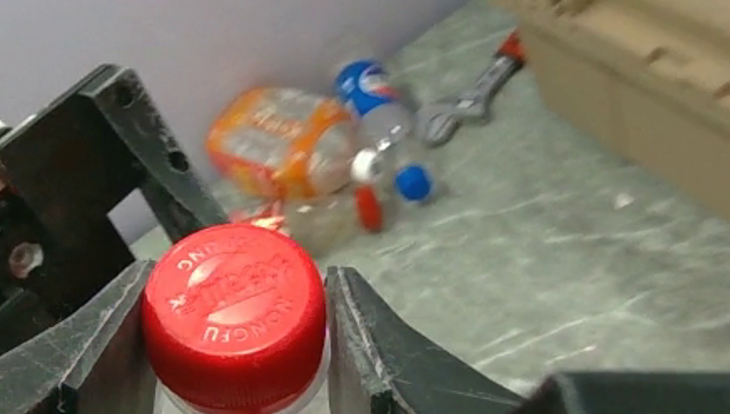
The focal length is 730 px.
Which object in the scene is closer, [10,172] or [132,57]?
[10,172]

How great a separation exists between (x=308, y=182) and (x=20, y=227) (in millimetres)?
428

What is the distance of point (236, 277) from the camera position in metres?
0.119

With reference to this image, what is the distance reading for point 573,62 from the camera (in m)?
0.581

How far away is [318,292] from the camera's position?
4.67 inches

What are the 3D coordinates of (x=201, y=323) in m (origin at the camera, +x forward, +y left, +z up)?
(0.114, 0.026, -0.019)

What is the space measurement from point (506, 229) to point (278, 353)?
0.547 meters

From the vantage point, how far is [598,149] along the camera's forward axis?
2.178 feet

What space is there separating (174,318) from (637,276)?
524 millimetres

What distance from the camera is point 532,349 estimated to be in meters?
0.571

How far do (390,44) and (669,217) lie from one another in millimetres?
381

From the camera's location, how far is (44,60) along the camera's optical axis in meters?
0.647

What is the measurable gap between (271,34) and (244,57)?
3.8 centimetres

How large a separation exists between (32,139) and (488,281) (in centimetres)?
43.7

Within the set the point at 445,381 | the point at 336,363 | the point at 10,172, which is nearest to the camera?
the point at 445,381

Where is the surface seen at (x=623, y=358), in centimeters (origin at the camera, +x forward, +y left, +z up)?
(54.7, -18.3, -10.8)

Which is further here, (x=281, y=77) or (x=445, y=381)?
(x=281, y=77)

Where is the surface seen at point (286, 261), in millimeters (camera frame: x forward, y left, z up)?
(121, 14, -9)

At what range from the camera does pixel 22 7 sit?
611 millimetres

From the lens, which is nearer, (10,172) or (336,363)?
(336,363)

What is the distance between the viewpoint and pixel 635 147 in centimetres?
61.1

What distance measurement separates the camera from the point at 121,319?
0.352 feet

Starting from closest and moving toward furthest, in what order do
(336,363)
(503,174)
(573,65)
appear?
(336,363) < (573,65) < (503,174)
